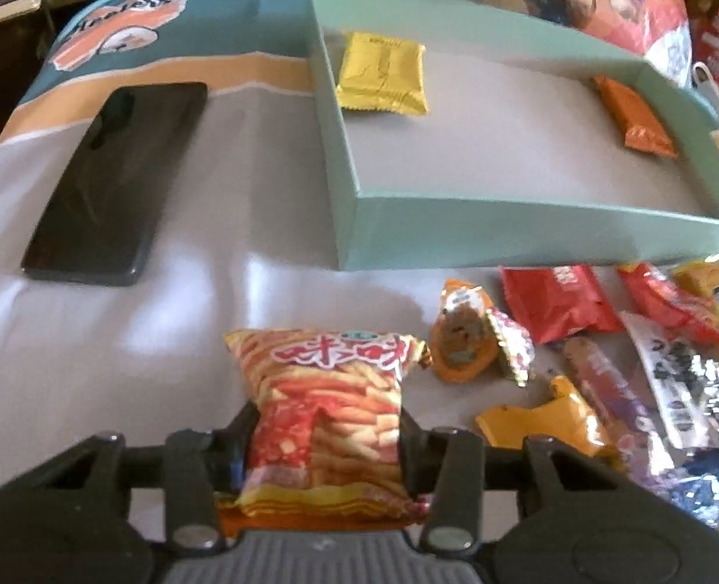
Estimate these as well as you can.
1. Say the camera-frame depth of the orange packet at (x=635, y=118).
It's about 33.2 centimetres away.
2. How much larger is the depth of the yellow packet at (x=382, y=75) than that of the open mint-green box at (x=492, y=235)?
Roughly 6.8 centimetres farther from the camera.
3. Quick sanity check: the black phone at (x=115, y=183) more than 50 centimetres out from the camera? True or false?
False.
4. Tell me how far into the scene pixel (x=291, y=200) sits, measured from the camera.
The depth is 23.7 centimetres.
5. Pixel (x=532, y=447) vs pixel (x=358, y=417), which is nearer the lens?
Pixel (x=532, y=447) is closest.
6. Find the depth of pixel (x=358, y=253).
I'd say 20.8 centimetres.
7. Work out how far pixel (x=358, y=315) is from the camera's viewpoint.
It's 21.1 centimetres away.
